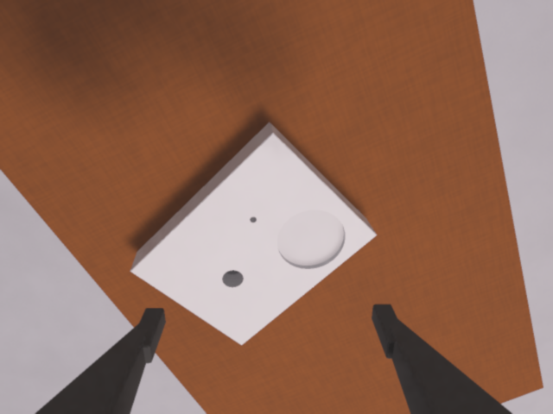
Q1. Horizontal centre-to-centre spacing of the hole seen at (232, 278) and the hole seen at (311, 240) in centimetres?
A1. 5.8 centimeters

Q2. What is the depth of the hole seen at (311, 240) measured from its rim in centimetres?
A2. 0.4 centimeters

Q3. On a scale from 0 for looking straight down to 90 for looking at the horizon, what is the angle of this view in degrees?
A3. 27 degrees

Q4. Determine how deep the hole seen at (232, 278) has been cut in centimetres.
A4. 1.5 centimeters

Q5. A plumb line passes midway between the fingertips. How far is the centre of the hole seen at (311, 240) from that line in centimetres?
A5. 4.8 centimeters

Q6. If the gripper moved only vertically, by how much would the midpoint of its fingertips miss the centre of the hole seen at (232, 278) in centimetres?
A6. 5.9 centimeters

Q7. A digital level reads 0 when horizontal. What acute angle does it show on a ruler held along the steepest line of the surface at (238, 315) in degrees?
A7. 0 degrees

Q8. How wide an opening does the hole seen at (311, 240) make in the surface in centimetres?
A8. 4.4 centimeters

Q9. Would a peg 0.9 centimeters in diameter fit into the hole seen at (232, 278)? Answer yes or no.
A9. yes

